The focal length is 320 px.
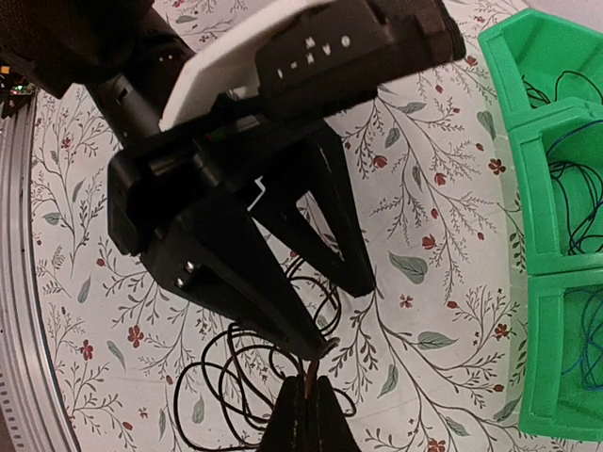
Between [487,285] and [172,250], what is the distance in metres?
0.23

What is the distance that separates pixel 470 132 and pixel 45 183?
1.502 ft

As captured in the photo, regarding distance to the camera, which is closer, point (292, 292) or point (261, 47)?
point (261, 47)

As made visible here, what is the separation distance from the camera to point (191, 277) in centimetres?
12.6

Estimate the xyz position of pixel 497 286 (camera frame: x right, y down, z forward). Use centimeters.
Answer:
(15.7, 5.1, 22.4)

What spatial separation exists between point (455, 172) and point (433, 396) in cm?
18.4

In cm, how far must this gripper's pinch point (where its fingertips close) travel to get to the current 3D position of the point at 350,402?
14.9

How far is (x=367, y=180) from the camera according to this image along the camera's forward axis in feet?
0.84

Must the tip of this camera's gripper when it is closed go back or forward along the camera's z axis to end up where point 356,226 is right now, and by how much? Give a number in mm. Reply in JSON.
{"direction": "forward", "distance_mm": 48}

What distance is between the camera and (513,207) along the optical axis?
0.24m

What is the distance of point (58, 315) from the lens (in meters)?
0.25

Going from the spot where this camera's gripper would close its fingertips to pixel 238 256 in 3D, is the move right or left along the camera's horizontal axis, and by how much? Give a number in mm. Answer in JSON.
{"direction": "left", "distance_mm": 21}

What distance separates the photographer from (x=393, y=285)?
0.23 m

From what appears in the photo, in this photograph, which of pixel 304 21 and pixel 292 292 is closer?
pixel 304 21

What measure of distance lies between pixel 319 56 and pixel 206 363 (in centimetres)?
23.5

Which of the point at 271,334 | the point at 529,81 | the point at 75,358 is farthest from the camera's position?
the point at 529,81

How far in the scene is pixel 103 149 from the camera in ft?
0.96

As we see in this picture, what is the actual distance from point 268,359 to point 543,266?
0.710 ft

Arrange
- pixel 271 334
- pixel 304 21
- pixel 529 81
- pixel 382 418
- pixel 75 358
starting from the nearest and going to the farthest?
pixel 304 21 → pixel 271 334 → pixel 382 418 → pixel 75 358 → pixel 529 81

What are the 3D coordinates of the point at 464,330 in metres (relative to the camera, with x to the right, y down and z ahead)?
(0.125, 0.083, 0.218)

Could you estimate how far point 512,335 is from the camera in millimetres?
212

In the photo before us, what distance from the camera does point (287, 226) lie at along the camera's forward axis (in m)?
0.17

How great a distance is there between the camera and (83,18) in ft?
0.26

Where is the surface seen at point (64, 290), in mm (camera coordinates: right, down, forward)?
(-238, 66, 255)

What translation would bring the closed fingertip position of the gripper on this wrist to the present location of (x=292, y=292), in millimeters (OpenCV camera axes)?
(-5, -29, 17)

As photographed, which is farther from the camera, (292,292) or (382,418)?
(382,418)
